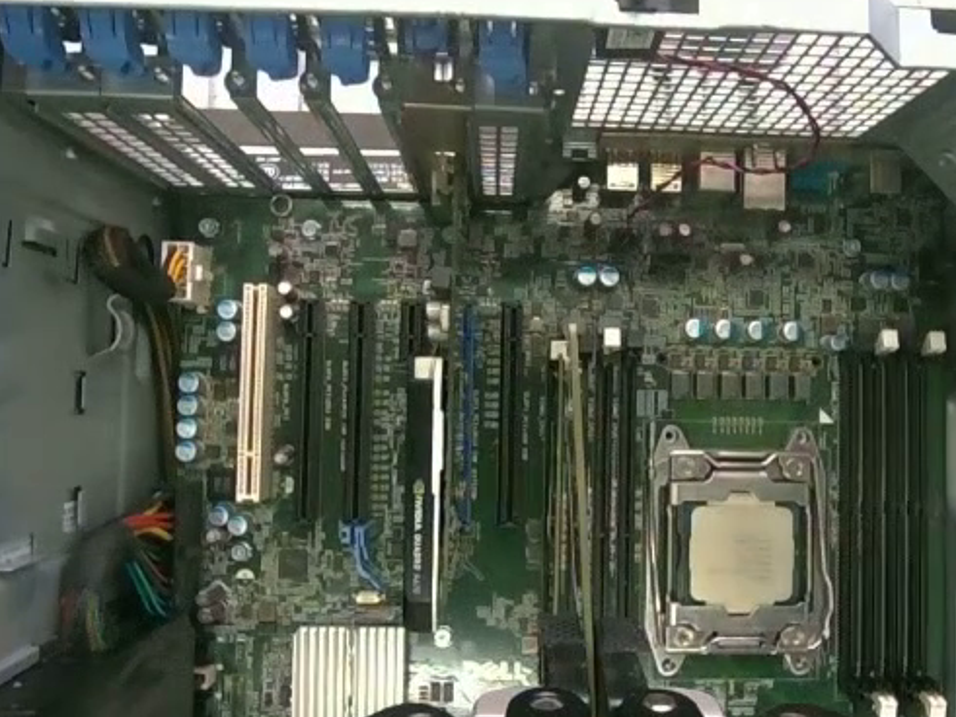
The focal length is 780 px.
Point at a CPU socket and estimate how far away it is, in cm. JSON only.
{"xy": [738, 577], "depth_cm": 31.4}
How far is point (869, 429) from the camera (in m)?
0.326
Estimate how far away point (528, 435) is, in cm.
32.0
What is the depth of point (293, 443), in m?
0.313
